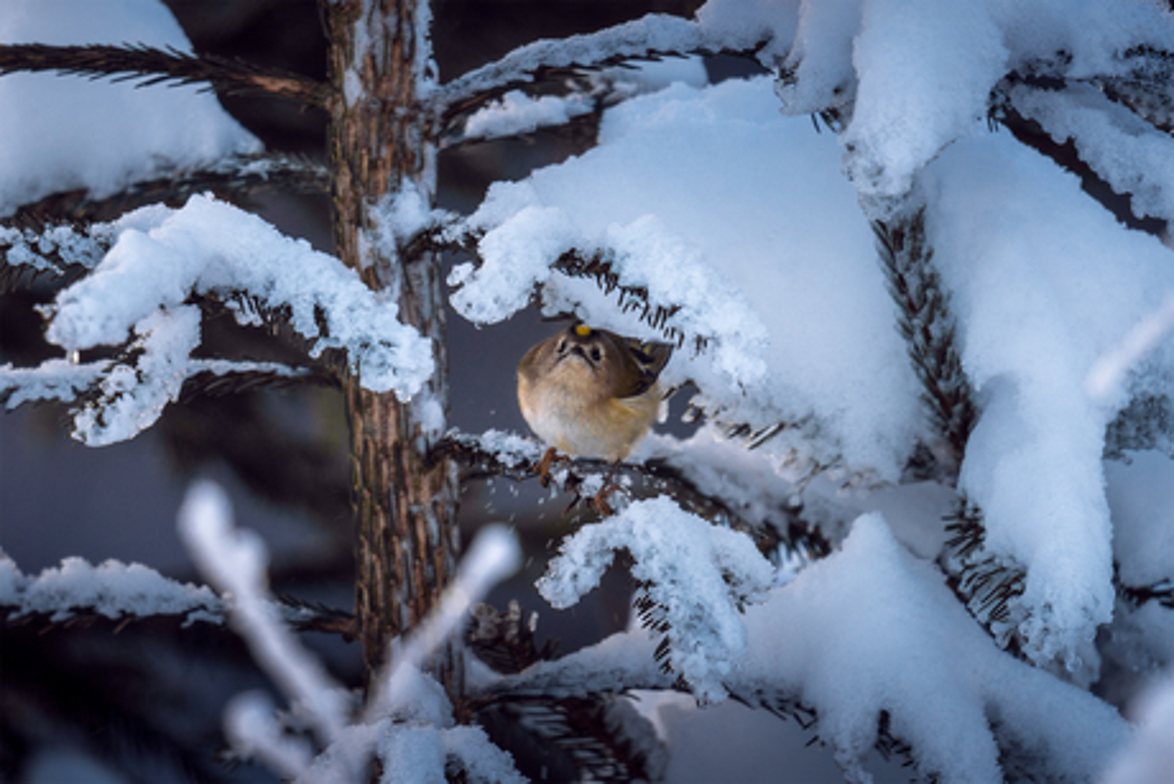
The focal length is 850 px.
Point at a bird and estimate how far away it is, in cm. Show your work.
Pixel: (590, 394)
Edges: (527, 422), (672, 351)
Apparent size = √((672 − 527)² + (422 − 351)²) = 161 px
Actual size ≈ 6.0 cm
Depth = focal length × actual size / apparent size = 850 × 6.0 / 161 = 31.7 cm
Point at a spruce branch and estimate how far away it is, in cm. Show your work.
Pixel: (649, 473)
Edges: (440, 443), (828, 540)
Apparent size = √((828 − 440)² + (540 − 443)²) = 400 px
Actual size ≈ 13.2 cm
Depth = focal length × actual size / apparent size = 850 × 13.2 / 400 = 28.1 cm
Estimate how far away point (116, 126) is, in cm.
28.4
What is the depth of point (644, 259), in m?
0.19
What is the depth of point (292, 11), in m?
0.38
